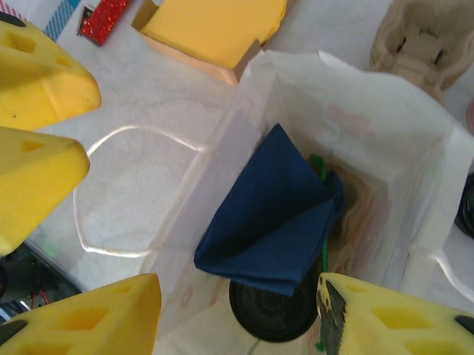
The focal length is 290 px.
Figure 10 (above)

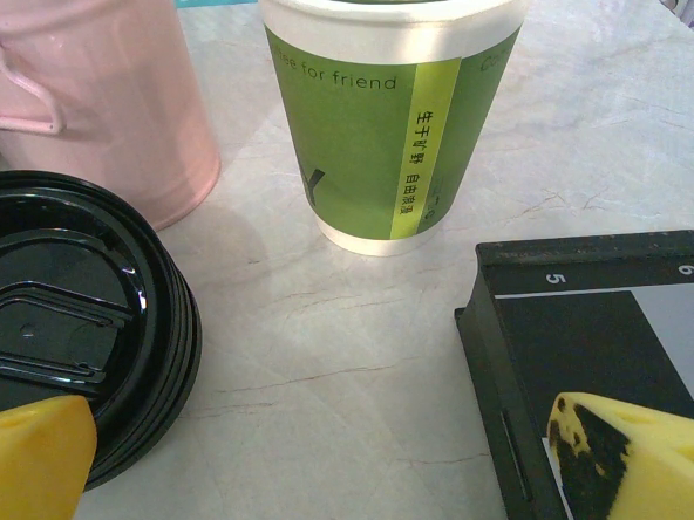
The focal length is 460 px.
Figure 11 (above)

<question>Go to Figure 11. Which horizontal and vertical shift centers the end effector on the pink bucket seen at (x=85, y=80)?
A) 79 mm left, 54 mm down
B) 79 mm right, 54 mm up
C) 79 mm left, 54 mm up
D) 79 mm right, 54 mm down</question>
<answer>C</answer>
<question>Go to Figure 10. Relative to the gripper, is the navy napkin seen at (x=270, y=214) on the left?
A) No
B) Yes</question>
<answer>A</answer>
